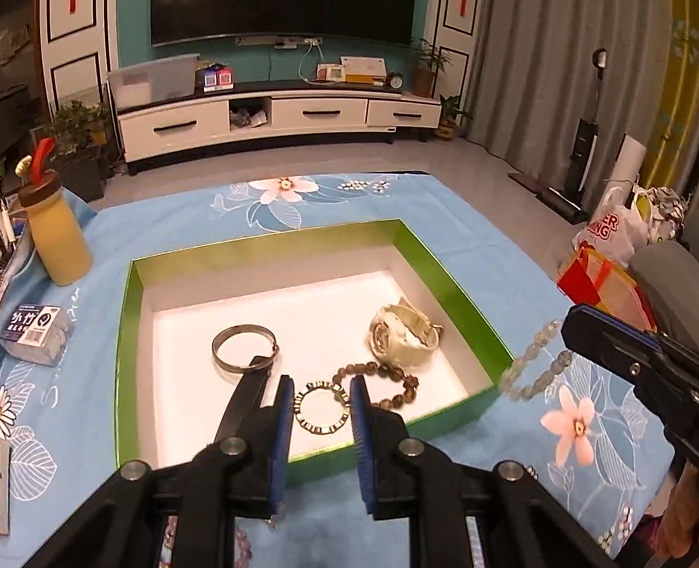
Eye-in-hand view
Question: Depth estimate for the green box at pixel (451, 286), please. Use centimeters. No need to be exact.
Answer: 28 centimetres

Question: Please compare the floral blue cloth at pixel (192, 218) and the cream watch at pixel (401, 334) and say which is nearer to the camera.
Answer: The cream watch

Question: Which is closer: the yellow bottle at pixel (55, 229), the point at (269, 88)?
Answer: The yellow bottle at pixel (55, 229)

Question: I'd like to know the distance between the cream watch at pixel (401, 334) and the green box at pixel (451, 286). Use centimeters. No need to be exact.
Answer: 6 centimetres

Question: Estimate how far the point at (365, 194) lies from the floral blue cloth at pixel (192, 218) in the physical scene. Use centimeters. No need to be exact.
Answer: 28 centimetres

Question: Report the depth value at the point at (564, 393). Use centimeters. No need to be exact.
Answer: 29 centimetres

